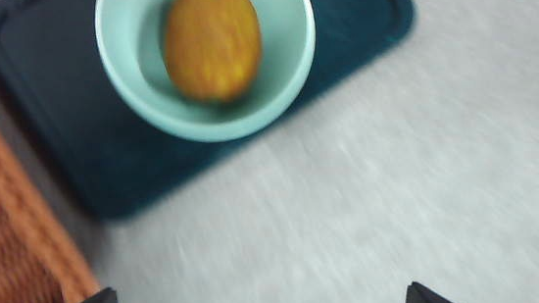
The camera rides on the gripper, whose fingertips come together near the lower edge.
With the gripper as reference, the teal bowl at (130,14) sits to the left.
The horizontal offset in the image from the tool tip to the yellowish fruit is 3.1 centimetres to the left.
The remaining forward travel before the fingers are even with the teal bowl is 18.3 centimetres.
